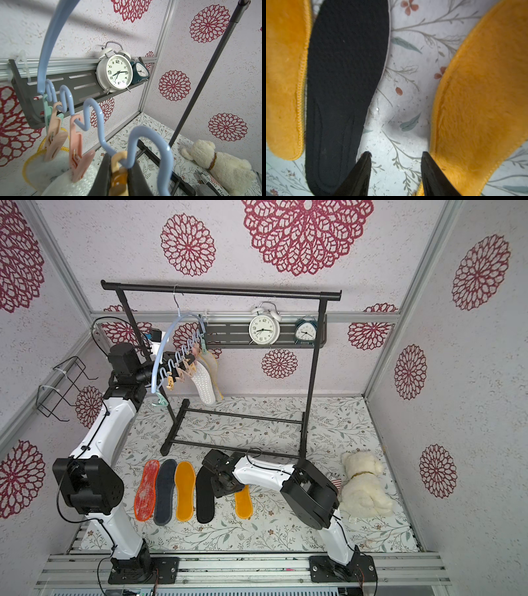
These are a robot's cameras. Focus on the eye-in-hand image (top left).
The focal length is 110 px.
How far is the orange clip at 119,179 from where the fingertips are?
1 inch

